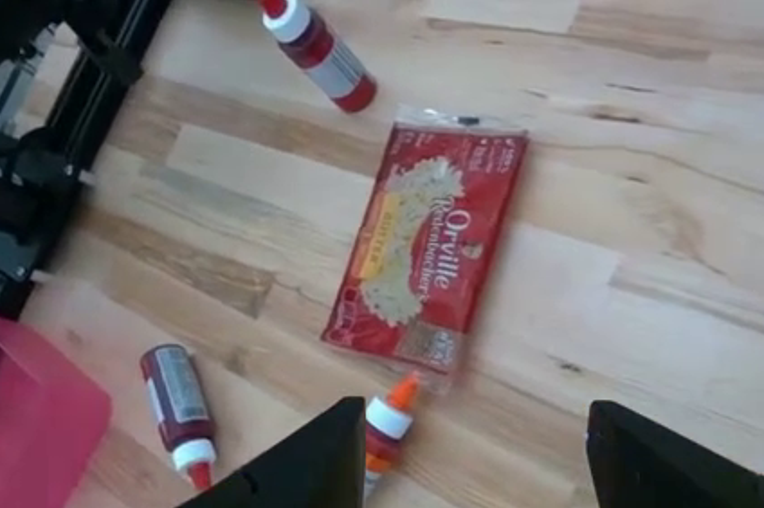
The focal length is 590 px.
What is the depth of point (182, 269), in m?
0.497
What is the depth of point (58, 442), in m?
0.461
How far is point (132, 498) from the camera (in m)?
0.461
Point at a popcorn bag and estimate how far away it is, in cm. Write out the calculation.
Position in the image: (400, 319)
Opposite edges: (388, 357), (470, 117)
Size in the image = sqrt((470 - 388)**2 + (357 - 117)**2) = 254 px
Real size ~ 17.2 cm
Depth = focal length * real size / size in the image = 590 * 17.2 / 254 = 40.0 cm
